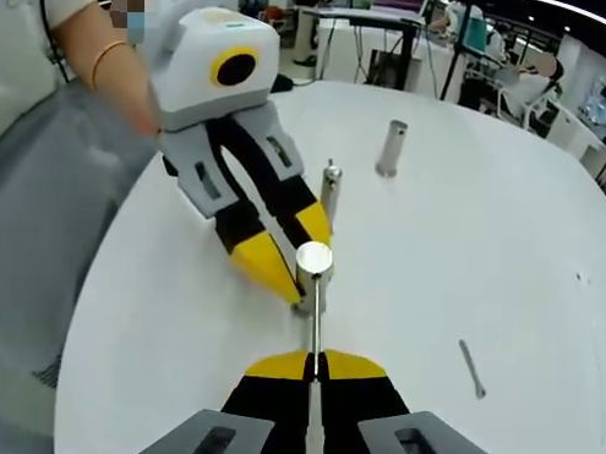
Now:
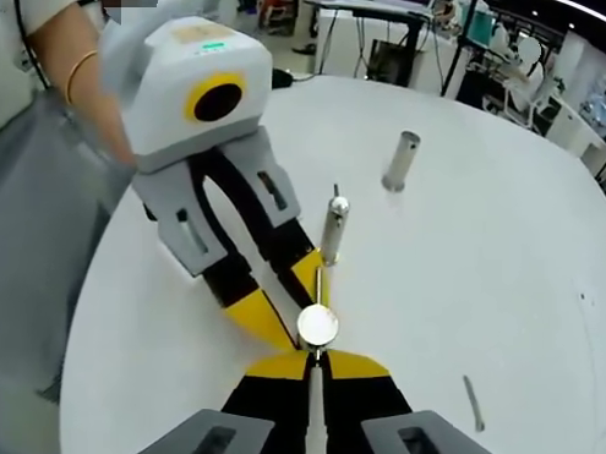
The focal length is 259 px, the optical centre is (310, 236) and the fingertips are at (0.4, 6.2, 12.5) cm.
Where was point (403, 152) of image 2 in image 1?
[392, 139]
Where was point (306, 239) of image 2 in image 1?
[309, 192]
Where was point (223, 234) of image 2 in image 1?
[235, 183]
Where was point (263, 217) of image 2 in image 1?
[271, 172]
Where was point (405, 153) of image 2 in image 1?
[395, 139]
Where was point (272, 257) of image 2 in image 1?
[278, 210]
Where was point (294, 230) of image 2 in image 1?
[298, 184]
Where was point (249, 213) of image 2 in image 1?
[257, 173]
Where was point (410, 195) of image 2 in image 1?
[403, 182]
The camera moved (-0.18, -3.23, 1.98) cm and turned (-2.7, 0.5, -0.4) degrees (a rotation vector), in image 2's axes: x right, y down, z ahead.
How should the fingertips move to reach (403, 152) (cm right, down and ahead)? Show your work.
Same point in image 1: (392, 139)
Lens distortion: too large to triangulate
Estimated depth ≈ 22.4 cm
Right of the camera ≈ 8.8 cm
Down from the camera ≈ -7.9 cm
From the fingertips = (right, down, depth) - fingertips = (8.8, -7.9, 22.4) - (0.4, 6.2, 12.5) = (8.4, -14.1, 9.9) cm
Between the fingers? no
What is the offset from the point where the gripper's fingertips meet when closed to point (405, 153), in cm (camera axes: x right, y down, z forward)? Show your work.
Same point in image 1: (395, 139)
Lens distortion: too large to triangulate
Estimated depth ≈ 22.3 cm
Right of the camera ≈ 9.0 cm
Down from the camera ≈ -7.8 cm
From the fingertips = (right, down, depth) - fingertips = (9.0, -7.8, 22.3) - (0.4, 6.2, 12.5) = (8.6, -14.0, 9.8) cm
Between the fingers? no
